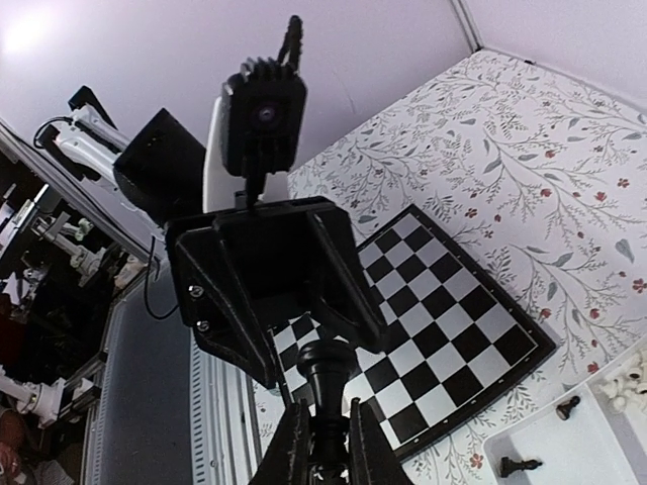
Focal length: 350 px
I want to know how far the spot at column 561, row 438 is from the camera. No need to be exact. 22 cm
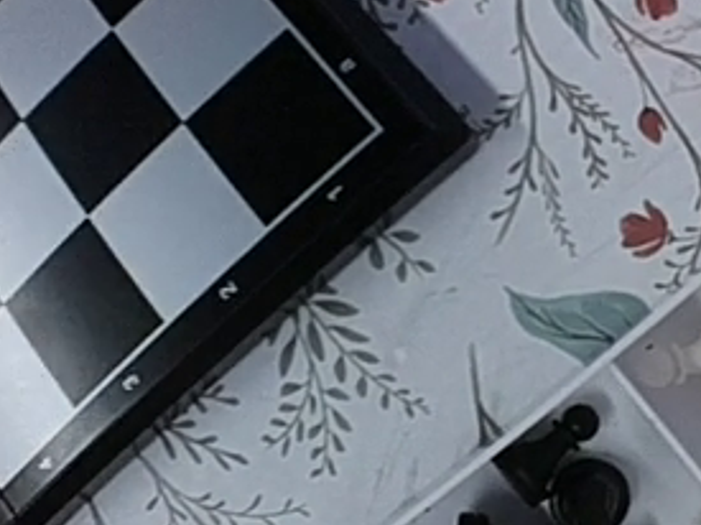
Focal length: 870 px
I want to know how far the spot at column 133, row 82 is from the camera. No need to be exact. 20 cm
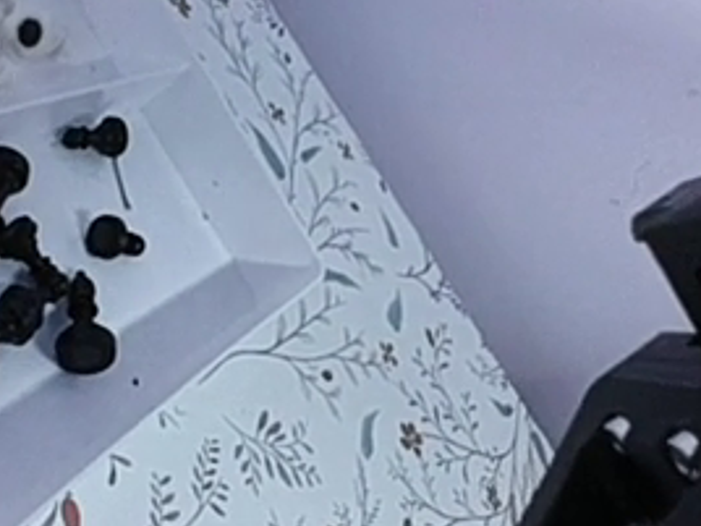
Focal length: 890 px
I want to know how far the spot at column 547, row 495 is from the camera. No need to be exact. 14 cm
